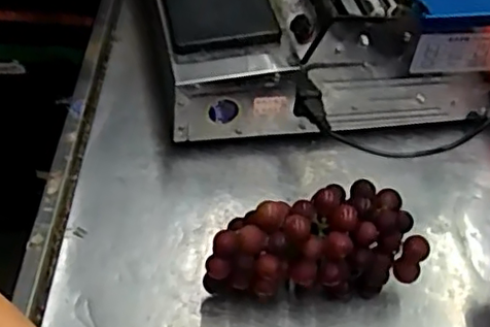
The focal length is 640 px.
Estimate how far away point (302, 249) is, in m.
0.601
